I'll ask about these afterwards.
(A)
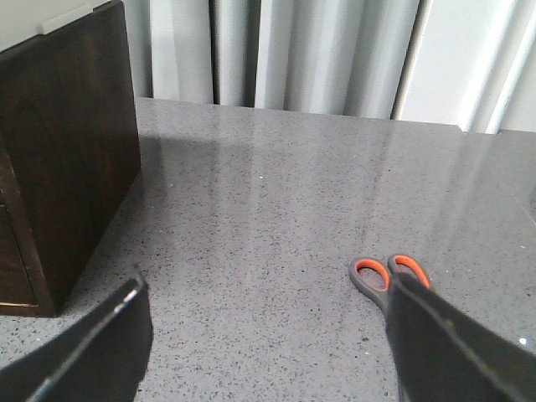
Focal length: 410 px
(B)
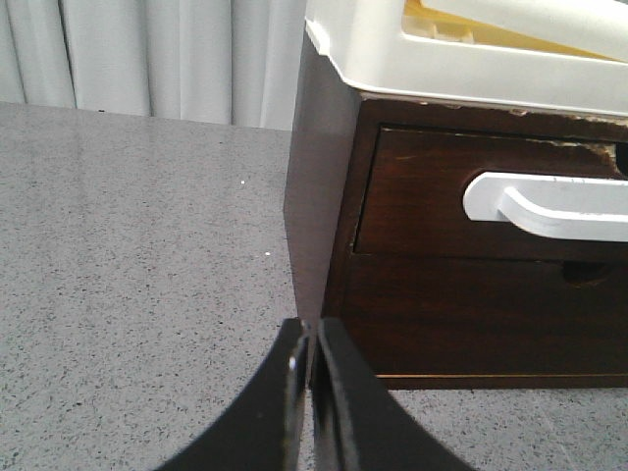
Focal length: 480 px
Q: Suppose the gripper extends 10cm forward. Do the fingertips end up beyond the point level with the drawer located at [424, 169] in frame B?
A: No.
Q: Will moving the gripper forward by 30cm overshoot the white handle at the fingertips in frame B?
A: Yes.
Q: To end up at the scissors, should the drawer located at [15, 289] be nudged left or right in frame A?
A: Right.
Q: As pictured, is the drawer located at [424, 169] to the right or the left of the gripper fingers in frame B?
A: Right.
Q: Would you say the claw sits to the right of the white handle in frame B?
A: No.
